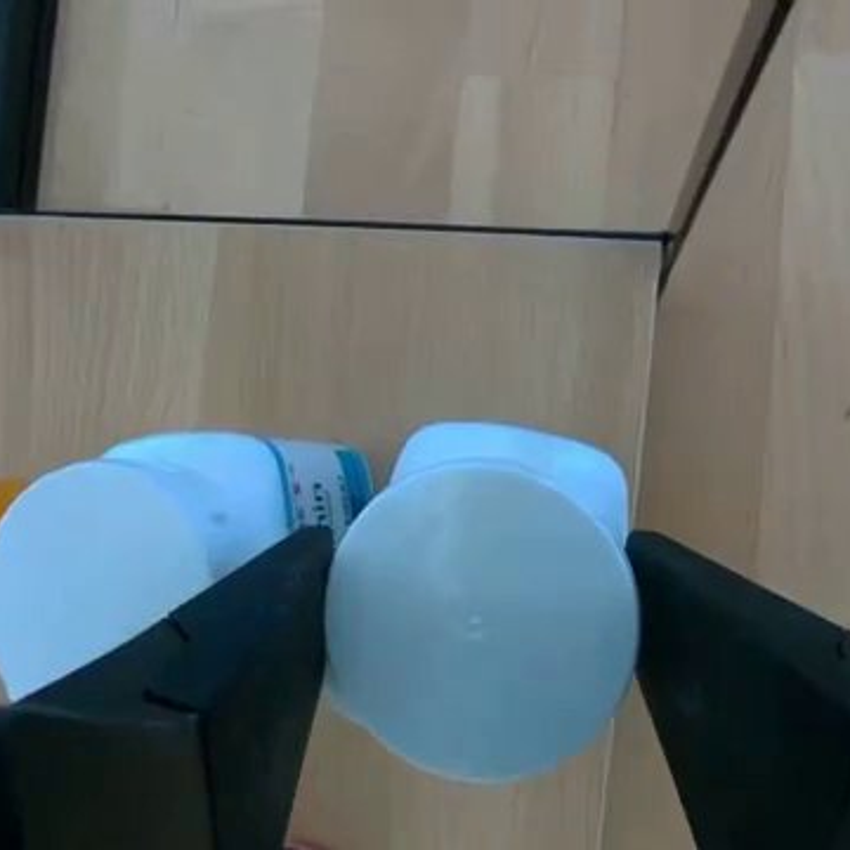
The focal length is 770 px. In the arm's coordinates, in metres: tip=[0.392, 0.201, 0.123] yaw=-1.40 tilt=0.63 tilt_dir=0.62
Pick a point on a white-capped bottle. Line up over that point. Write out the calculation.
White-capped bottle: at (482, 600)
Spot straight below the gripper: (483, 564)
Error right in the picture ≈ 0.003 m
Error up in the picture ≈ -0.005 m
Picture right, in the arm's axes = (cos(yaw), sin(yaw)) = (cos(-1.40), sin(-1.40)) = (0.170, -0.985)
Picture up, in the arm's axes = (-sin(yaw), cos(yaw)) = (0.985, 0.170)
Move = error right × picture right + error up × picture up = 0.003 × (0.170, -0.985) + (-0.005) × (0.985, 0.170) = (-0.004, -0.004) m
Goal = tip + move = (0.392, 0.201) + (-0.004, -0.004) = (0.388, 0.197) m
Length of the move = √((-0.004)² + (-0.004)²) = 0.006 m
Lined up to begin with (within 0.02 m)? 0.006 < 0.02, so yes
